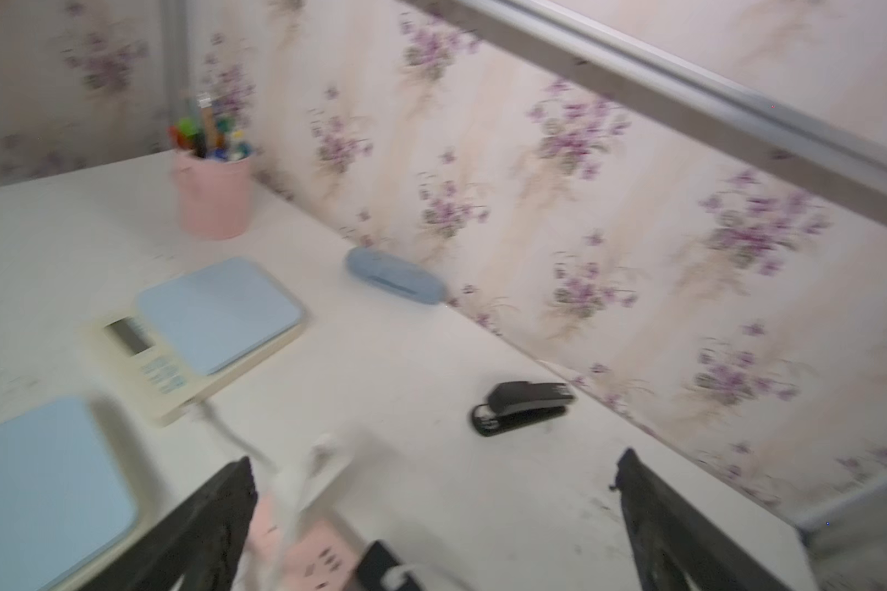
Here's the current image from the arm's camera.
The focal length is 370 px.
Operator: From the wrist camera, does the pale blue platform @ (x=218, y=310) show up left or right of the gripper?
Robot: left
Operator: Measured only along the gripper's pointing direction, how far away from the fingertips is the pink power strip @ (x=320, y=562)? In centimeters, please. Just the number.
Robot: 10.0
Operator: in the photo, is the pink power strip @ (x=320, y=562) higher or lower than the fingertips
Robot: lower
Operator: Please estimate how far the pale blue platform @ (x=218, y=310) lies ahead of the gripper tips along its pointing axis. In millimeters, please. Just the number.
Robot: 287
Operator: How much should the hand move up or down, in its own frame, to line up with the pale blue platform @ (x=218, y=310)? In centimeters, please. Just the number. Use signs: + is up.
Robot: -13.1
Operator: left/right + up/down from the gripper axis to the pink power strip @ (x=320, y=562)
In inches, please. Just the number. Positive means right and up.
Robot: -3.4, -8.9
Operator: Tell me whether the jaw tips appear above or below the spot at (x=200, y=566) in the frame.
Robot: above
